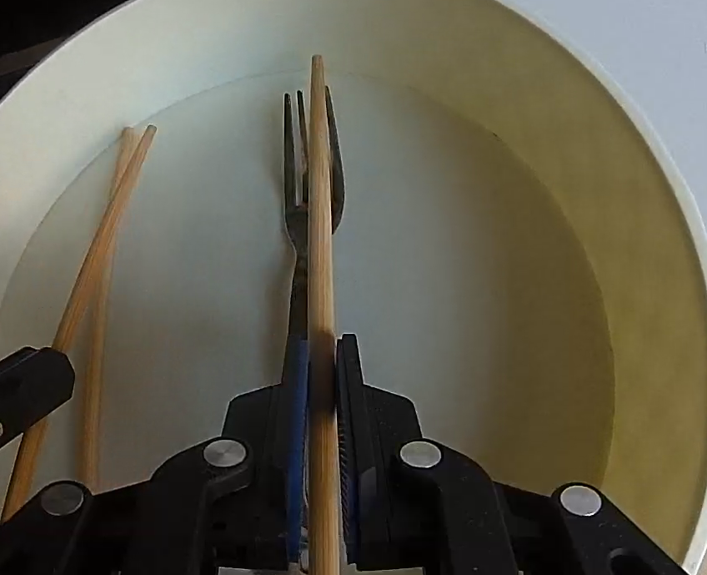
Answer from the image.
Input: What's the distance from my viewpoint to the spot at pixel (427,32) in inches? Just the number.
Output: 6.0
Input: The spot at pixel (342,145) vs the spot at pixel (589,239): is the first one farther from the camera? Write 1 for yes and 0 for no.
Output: 1
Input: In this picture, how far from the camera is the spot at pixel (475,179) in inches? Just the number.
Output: 6.6
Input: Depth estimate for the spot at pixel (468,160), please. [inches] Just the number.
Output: 6.7
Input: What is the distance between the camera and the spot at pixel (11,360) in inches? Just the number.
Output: 5.1
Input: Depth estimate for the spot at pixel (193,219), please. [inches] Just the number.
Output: 7.6
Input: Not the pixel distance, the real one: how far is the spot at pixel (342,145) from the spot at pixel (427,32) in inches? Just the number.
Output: 2.1
